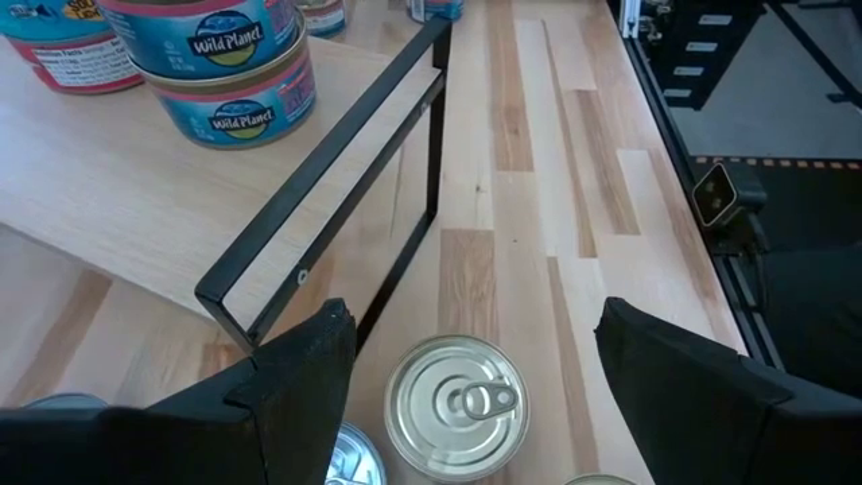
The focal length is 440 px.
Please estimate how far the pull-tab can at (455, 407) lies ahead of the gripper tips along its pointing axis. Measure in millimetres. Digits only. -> 115
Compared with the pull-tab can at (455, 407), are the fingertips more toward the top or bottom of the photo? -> top
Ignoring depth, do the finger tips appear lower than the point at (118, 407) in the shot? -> no
